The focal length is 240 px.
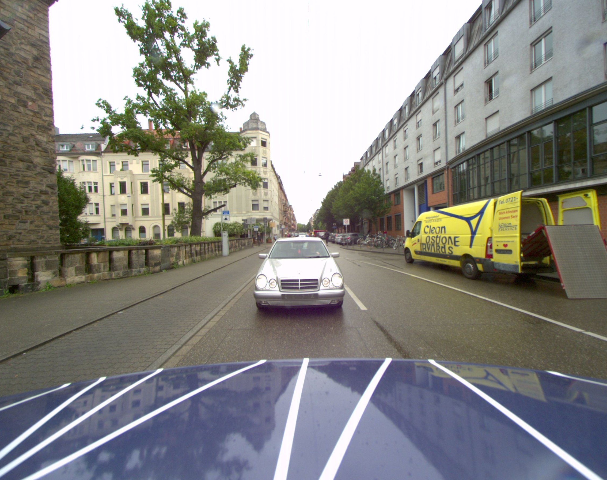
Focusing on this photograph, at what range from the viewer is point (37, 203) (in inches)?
357

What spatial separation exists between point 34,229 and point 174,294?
21.6ft

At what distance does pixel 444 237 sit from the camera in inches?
347

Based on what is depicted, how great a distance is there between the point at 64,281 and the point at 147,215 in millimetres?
38831

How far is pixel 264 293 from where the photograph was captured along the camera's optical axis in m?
4.35

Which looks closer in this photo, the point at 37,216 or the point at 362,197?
the point at 37,216

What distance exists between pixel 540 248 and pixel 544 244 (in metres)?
0.30

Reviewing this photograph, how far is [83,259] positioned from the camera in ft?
25.3

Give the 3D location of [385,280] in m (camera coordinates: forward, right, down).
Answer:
(8.36, 2.83, 1.37)

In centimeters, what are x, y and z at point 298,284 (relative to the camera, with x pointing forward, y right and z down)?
(436, -7, 79)

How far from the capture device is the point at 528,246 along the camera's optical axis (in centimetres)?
597

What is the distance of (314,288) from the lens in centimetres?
434

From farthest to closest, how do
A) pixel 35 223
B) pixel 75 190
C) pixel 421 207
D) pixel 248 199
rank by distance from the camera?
pixel 248 199, pixel 421 207, pixel 75 190, pixel 35 223

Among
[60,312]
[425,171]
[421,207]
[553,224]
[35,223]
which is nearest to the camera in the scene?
[60,312]

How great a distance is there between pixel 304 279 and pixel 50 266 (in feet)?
24.5

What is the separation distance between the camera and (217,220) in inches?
1606

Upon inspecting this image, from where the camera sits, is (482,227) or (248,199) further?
(248,199)

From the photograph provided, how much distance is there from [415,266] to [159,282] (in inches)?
428

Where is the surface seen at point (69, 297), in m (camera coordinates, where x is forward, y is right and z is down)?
(6.63, -6.22, 1.53)

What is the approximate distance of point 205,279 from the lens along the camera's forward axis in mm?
9280

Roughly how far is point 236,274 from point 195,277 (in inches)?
61.5

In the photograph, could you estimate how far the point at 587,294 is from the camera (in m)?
5.22

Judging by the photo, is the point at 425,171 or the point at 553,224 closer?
the point at 553,224
